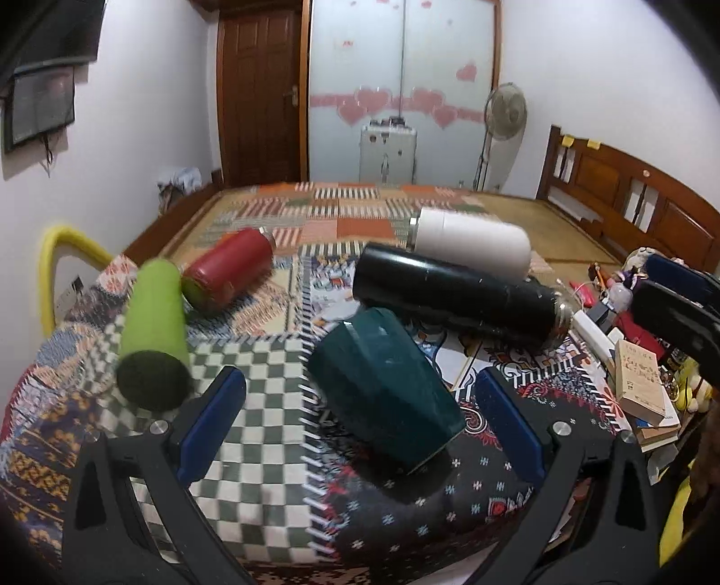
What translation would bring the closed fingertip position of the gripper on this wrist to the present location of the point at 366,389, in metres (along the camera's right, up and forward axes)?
(0.003, -0.016, 0.003)

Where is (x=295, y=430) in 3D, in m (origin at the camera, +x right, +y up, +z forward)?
(-0.045, -0.096, 0.169)

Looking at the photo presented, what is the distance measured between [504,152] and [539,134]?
0.39m

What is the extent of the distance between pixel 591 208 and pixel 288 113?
2508 mm

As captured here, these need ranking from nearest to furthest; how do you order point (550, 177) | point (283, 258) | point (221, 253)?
1. point (221, 253)
2. point (283, 258)
3. point (550, 177)

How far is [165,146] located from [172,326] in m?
2.04

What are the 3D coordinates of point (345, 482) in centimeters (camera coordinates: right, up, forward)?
(-0.9, -11.8, 13.9)

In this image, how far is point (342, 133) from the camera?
1845 millimetres

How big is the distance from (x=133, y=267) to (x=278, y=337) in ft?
1.95

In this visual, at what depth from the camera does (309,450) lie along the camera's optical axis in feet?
0.52

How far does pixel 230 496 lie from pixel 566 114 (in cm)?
195.9

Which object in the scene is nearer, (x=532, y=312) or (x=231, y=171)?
(x=532, y=312)

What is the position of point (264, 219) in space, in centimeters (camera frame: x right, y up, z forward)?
(-34.3, 25.0, 92.5)

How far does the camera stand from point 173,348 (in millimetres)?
161

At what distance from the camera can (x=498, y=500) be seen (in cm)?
12.1

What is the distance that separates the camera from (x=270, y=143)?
2.30 metres

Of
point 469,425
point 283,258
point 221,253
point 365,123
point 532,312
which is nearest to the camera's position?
point 469,425

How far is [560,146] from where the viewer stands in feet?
3.76

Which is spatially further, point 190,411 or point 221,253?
point 221,253

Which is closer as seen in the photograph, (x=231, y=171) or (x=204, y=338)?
(x=204, y=338)

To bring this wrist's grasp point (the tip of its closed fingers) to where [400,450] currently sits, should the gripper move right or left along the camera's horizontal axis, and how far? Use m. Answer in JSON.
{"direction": "right", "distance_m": 0.021}

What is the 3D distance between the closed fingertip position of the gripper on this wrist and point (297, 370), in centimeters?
10.2

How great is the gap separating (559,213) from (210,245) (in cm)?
170.7

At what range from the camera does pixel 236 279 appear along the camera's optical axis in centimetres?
26.5

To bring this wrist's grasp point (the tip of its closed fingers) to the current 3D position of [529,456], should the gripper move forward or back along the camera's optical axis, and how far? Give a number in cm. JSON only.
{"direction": "back", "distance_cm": 7.3}

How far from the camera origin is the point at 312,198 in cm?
110.6

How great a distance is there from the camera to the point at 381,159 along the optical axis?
1645mm
